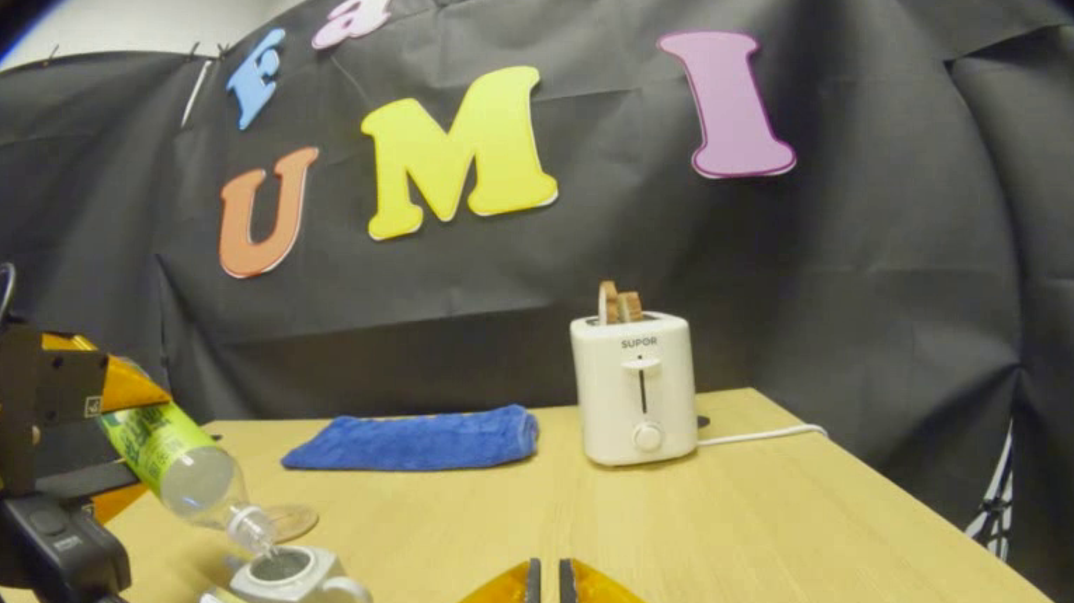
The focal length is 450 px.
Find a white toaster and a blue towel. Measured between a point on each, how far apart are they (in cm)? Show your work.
White toaster: pixel (631, 356), depth: about 43.3 cm
Blue towel: pixel (444, 441), depth: about 55.0 cm
Offset across the image: about 24.7 cm
Depth offset = 55.0 - 43.3 = 11.7 cm
Distance = sqrt(offset across the image^2 + depth offset^2) = sqrt(24.7^2 + 11.7^2) = 27.3 cm
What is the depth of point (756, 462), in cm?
41.9
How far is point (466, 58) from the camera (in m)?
0.635
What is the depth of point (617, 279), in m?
0.641
